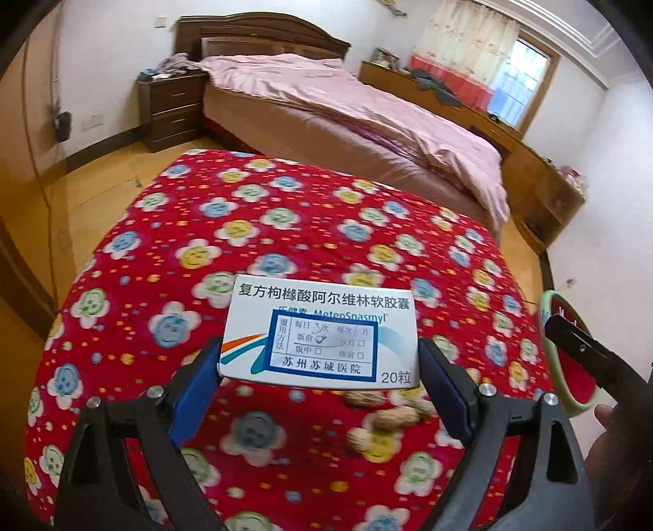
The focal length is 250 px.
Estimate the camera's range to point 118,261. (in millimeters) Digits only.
180
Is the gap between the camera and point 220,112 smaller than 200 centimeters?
Yes
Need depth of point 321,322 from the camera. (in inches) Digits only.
4.3
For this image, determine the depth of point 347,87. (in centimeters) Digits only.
153.9
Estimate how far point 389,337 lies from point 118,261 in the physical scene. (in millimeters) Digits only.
240
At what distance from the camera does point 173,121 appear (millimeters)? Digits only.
1228
